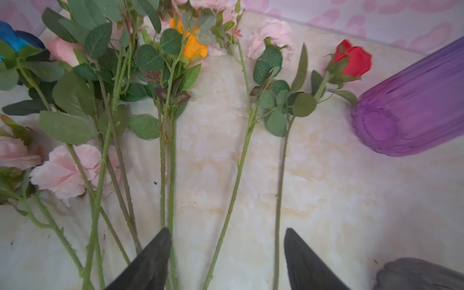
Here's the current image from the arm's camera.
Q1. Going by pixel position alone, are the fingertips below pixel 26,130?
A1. yes

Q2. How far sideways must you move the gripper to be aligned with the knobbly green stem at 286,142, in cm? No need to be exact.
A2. right: 9 cm

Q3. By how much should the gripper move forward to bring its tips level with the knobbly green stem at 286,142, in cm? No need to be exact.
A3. ~15 cm

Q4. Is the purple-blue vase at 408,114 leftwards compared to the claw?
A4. no

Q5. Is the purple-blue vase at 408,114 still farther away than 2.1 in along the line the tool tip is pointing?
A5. yes

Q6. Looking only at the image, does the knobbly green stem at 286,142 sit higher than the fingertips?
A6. yes

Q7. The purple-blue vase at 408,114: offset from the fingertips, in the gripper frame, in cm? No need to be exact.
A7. right: 22 cm, then up: 3 cm, then forward: 12 cm

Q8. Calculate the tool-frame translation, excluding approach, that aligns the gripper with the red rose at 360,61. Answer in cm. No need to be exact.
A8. right: 21 cm, then up: 8 cm

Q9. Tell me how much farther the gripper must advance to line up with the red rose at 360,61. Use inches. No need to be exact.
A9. ~8 in

